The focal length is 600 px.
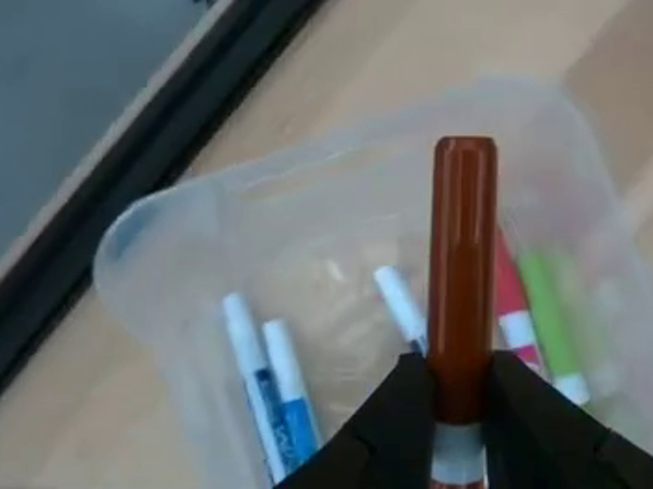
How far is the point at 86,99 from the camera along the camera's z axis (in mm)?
284

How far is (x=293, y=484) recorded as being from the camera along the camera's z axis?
62 millimetres

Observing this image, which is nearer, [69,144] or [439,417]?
[439,417]

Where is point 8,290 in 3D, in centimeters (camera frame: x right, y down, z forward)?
(-12.5, 1.9, 25.0)

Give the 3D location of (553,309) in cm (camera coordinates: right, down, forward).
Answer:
(8.3, 2.4, 21.3)

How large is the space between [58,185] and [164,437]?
0.116 meters

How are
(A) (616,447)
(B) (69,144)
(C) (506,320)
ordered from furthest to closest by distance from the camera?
(B) (69,144)
(C) (506,320)
(A) (616,447)

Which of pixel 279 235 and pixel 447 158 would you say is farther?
pixel 279 235

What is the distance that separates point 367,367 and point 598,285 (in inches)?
3.72

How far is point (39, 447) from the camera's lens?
9.67 inches

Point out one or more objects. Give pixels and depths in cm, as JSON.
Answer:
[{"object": "brown cap", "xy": [464, 235], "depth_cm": 9.2}]

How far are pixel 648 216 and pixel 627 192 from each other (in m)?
0.012

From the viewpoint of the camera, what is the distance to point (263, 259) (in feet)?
0.799

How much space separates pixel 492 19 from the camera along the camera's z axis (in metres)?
0.249

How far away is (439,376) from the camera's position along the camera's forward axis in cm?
9.2

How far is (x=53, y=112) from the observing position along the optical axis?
0.936 ft

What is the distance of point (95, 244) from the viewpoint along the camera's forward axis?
25.3cm

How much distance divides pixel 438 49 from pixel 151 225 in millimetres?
138
